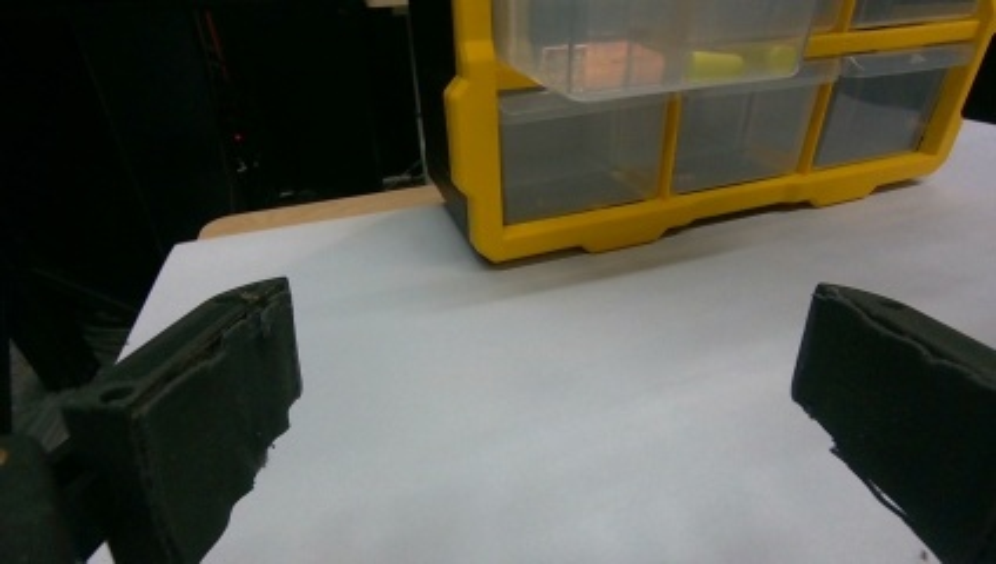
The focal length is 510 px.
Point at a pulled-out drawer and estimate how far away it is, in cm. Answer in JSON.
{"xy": [658, 45], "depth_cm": 20.5}
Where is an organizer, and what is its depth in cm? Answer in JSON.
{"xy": [482, 142], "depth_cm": 27.8}
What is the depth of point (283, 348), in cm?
8.4
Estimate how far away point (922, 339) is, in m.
0.063
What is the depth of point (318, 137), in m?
1.682
